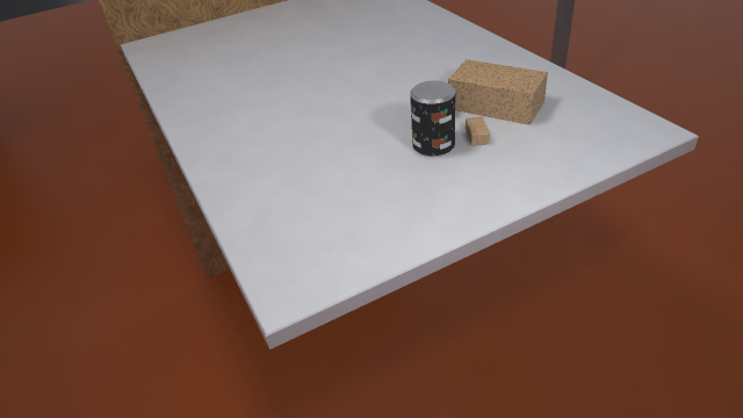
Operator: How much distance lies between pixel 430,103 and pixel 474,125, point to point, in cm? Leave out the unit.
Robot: 13
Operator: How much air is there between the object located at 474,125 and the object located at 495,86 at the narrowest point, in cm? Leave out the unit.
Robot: 4
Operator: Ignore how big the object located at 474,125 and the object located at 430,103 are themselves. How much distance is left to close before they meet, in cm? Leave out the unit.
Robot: 3
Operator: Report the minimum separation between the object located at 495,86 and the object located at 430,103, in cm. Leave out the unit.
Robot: 9
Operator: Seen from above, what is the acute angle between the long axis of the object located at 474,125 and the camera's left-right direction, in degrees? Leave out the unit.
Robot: 86
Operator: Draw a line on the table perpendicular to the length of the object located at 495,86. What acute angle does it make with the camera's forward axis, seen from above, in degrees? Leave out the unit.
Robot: 29
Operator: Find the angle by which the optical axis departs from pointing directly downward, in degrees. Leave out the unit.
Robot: 51
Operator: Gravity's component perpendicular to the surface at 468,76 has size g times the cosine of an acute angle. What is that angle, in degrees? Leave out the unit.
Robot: 1
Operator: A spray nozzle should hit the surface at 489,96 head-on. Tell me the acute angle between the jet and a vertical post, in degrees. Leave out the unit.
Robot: 90
